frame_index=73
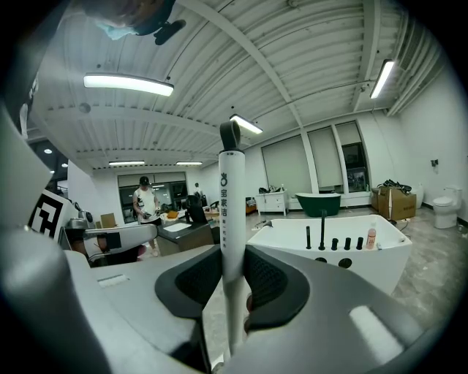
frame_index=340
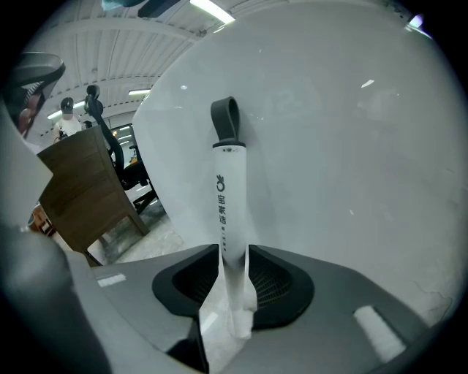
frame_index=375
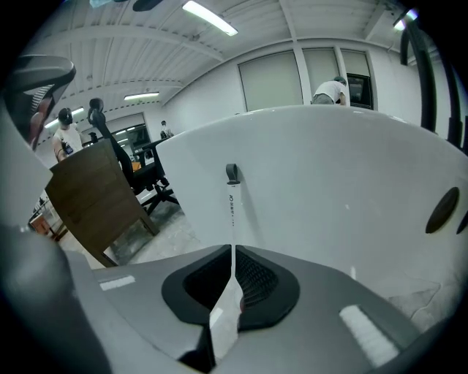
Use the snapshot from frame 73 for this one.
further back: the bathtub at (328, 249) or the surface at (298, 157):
surface at (298, 157)
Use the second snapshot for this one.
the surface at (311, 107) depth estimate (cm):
9
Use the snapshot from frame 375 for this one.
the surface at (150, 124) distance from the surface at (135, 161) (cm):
167
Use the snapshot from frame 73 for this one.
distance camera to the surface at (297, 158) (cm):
323
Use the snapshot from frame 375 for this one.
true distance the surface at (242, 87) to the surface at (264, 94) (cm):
67
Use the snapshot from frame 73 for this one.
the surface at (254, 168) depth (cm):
423
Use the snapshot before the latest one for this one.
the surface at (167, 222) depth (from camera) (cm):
68
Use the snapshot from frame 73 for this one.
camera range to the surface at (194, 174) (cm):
580
